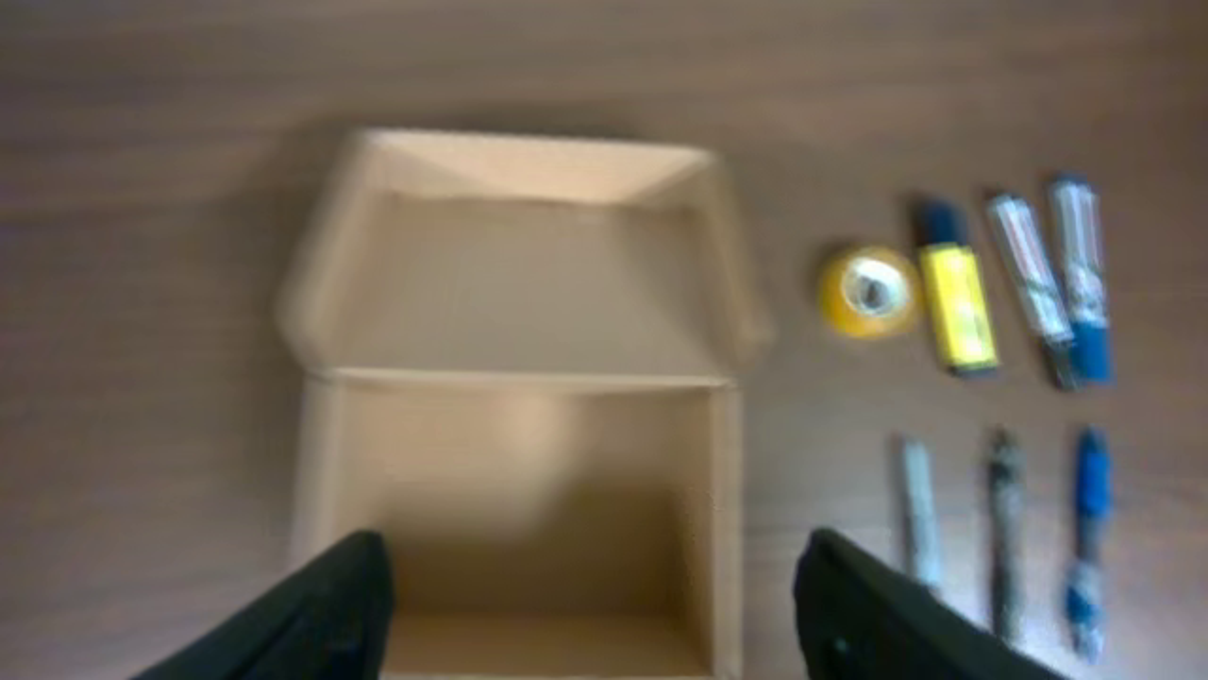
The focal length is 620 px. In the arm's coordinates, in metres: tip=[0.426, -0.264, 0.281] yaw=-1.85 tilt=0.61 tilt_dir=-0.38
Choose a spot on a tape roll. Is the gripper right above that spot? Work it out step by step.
Tape roll: at (871, 280)
Spot straight below the gripper: (572, 465)
Gap right in the picture ~ 0.190 m
Gap up in the picture ~ 0.119 m
Picture right, in the arm's axes = (cos(yaw), sin(yaw)) = (cos(-1.85), sin(-1.85)) = (-0.276, -0.961)
Picture up, in the arm's axes = (-sin(yaw), cos(yaw)) = (0.961, -0.276)
Move = gap right * picture right + gap up * picture up = 0.190 * (-0.276, -0.961) + 0.119 * (0.961, -0.276) = (0.062, -0.215) m
Goal = tip + move = (0.426, -0.264) + (0.062, -0.215) = (0.488, -0.479) m
Length of the move = sqrt(0.062**2 + (-0.215)**2) = 0.224 m
Lined up (within 0.02 m)? 0.224 >= 0.02, so no
